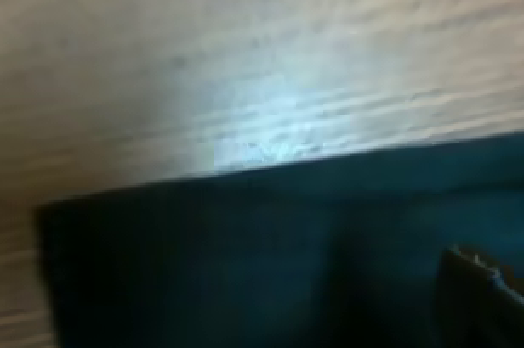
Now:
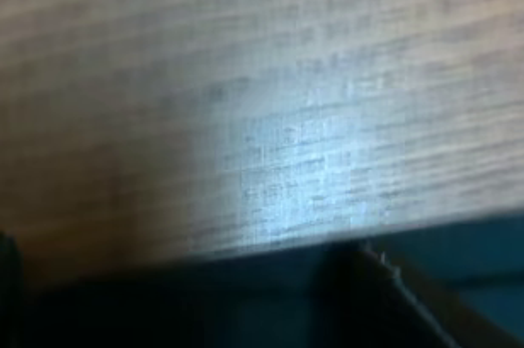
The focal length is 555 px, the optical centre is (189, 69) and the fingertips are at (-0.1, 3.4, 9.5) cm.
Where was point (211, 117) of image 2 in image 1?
[177, 81]
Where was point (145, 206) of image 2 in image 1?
[123, 148]
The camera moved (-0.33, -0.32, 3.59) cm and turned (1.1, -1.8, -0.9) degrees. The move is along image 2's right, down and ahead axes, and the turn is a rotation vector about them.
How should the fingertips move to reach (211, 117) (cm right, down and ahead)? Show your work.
Match in image 1: (177, 81)
Lens distortion: small
Without the rotation = (177, 81) rotated by (-1.1, 1.8, 0.9) degrees = (194, 92)
Disparity in y = 92 - 117 = -25 px
Pixels from centre = 92 - 69 = 23 px
Depth = (focal length · move down - pixels from centre · move ahead) / disparity = (555 · (-0.32) - 23 · 3.59) / (-25) = (-177.6 - 82.57) / (-25) = -260.17 / (-25) = 10.4 cm
Right of the camera = (x - centre x) · depth / focal length = (211 - 189) · 10.4 / 555 = 0.4 cm
Down from the camera = (y - centre y) · depth / focal length = (117 - 69) · 10.4 / 555 = 0.9 cm
Offset = (right, down, depth) - fingertips = (0.4, 0.9, 10.4) - (-0.1, 3.4, 9.5) = (0.5, -2.5, 0.9) cm
If I closed now, would that point be between the fingertips? no
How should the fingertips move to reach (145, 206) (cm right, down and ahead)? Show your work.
Match in image 1: (123, 148)
Lens distortion: small
Without the rotation = (123, 148) rotated by (-1.1, 1.8, 0.9) degrees = (139, 158)
Disparity in y = 158 - 206 = -48 px
Pixels from centre = 158 - 69 = 89 px
Depth = (focal length · move down - pixels from centre · move ahead) / disparity = (555 · (-0.32) - 89 · 3.59) / (-48) = (-177.6 - 319.51) / (-48) = -497.11 / (-48) = 10.4 cm
Right of the camera = (x - centre x) · depth / focal length = (145 - 189) · 10.4 / 555 = -0.8 cm
Down from the camera = (y - centre y) · depth / focal length = (206 - 69) · 10.4 / 555 = 2.6 cm
Offset = (right, down, depth) - fingertips = (-0.8, 2.6, 10.4) - (-0.1, 3.4, 9.5) = (-0.7, -0.8, 0.9) cm
If I closed now, would that point be between the fingertips? maybe
